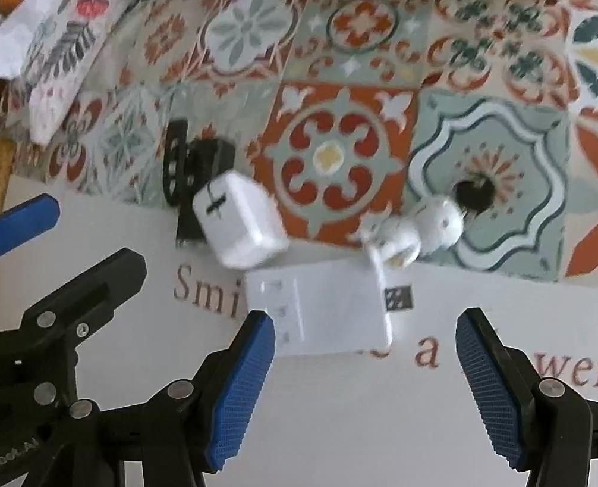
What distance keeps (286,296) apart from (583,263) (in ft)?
0.53

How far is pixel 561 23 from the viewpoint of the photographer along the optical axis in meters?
0.16

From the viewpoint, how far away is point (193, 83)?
0.26 m

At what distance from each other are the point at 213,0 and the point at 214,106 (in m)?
0.12

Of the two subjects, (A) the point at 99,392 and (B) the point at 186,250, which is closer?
(B) the point at 186,250

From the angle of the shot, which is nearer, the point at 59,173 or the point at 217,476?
the point at 217,476

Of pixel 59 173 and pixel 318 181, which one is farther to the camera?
pixel 59 173

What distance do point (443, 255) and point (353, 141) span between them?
0.08 meters

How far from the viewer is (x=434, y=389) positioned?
0.576ft

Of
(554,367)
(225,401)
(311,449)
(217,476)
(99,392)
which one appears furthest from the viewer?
(99,392)

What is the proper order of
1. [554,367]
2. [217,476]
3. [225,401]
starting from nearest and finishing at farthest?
[225,401] < [554,367] < [217,476]

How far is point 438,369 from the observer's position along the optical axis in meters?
0.18

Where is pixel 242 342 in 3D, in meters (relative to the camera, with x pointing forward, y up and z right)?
(0.102, -0.028, -0.017)

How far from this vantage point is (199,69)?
258mm

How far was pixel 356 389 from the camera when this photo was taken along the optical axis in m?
0.19

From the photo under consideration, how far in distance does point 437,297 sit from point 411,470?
10.4 centimetres

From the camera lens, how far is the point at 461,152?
18.3 cm

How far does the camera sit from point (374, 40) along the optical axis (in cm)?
20.8

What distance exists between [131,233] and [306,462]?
0.20 meters

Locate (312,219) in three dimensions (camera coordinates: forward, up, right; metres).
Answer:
(0.210, 0.014, 0.008)

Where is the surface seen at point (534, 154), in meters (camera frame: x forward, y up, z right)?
(0.167, 0.049, 0.128)

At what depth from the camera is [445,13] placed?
0.19 meters

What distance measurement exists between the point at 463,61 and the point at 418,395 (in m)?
0.20
